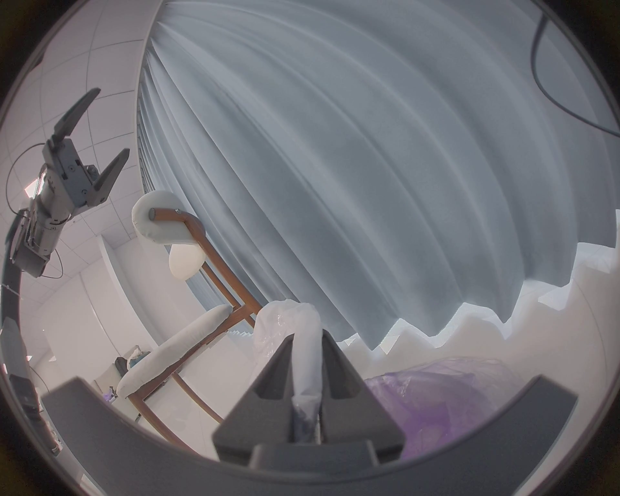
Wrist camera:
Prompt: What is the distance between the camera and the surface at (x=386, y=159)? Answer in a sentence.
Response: The camera's distance to the surface at (x=386, y=159) comes out to 32.3 cm.

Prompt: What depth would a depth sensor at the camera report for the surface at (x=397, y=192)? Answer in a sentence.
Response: Seen from the camera, the surface at (x=397, y=192) lies at a depth of 33.2 cm.

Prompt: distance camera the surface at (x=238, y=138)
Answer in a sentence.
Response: Looking through the camera, the surface at (x=238, y=138) is about 45.2 cm away.

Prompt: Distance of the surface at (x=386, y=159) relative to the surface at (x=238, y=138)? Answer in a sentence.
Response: Going straight from the surface at (x=238, y=138) to the surface at (x=386, y=159) covers 44.7 cm.

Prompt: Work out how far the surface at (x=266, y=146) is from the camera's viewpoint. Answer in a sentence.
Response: The range from the camera to the surface at (x=266, y=146) is 46.9 cm.

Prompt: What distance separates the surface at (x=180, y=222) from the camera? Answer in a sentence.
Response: Relative to the camera, the surface at (x=180, y=222) sits at a depth of 35.4 cm.

